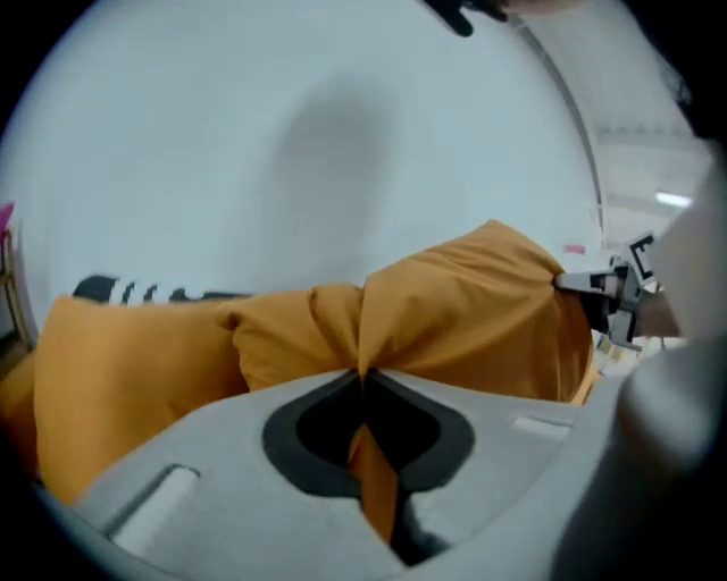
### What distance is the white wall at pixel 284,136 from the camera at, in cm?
Close to 24.6 cm.

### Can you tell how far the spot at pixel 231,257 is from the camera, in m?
About 0.283 m from the camera.

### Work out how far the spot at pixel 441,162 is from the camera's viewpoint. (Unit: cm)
That's 35.5 cm.

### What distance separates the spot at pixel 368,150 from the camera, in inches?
It's 11.9 in away.

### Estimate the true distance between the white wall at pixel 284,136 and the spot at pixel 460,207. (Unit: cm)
I get 45.3 cm.

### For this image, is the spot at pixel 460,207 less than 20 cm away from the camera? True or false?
False.

